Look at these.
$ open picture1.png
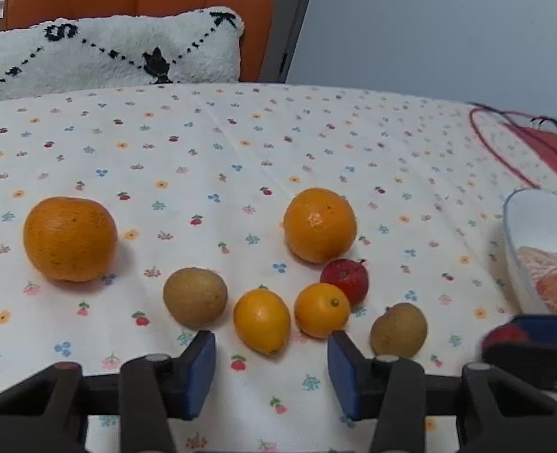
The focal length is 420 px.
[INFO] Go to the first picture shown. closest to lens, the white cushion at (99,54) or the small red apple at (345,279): The small red apple
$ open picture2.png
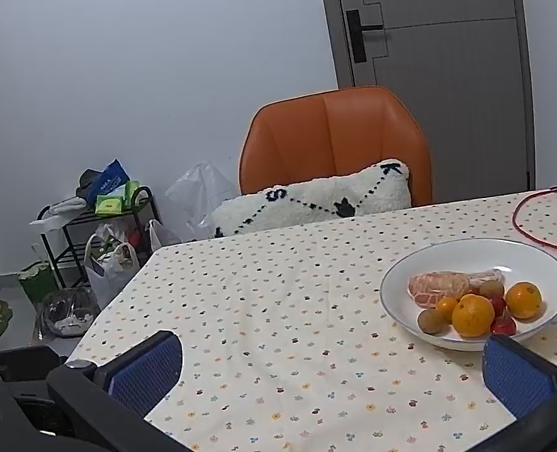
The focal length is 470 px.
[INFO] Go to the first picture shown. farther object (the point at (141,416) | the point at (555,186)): The point at (555,186)
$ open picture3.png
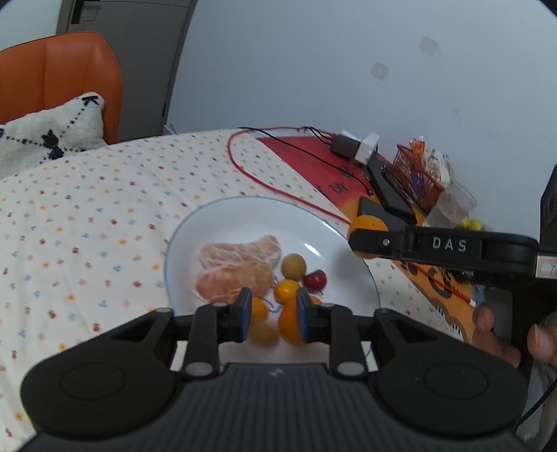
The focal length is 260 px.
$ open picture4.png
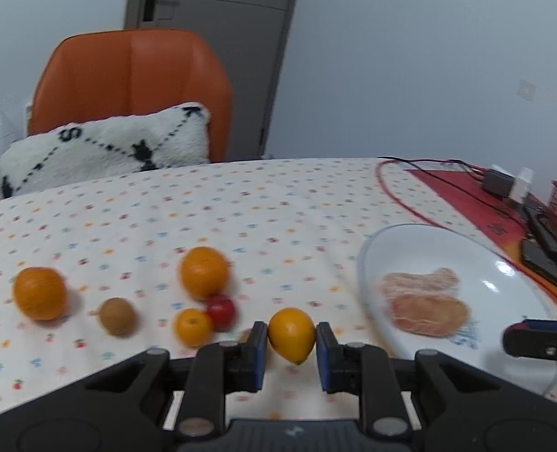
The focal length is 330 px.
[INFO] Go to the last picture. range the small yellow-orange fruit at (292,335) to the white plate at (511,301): 268 mm
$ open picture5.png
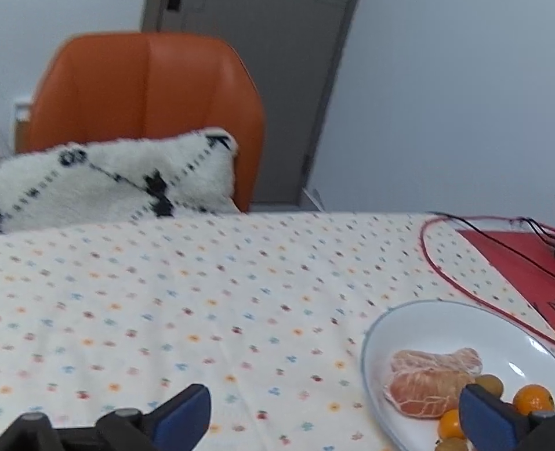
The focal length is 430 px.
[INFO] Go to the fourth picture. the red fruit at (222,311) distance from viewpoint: 216 mm
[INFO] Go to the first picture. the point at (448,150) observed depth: 391 mm
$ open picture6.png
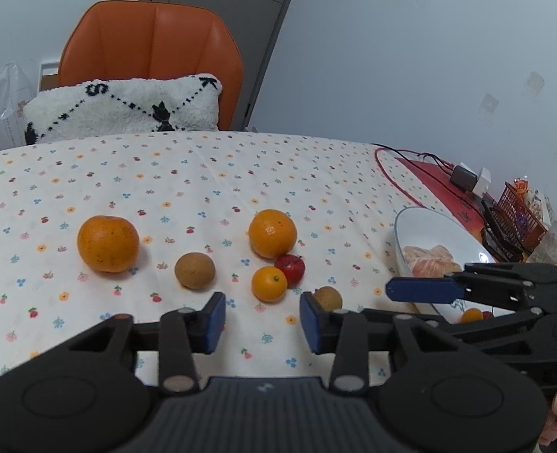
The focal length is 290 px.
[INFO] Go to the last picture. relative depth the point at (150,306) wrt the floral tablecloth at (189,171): -121 mm
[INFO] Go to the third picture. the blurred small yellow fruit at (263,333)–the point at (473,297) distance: 446 mm
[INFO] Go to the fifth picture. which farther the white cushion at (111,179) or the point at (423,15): The point at (423,15)
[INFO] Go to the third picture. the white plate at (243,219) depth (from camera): 283 mm
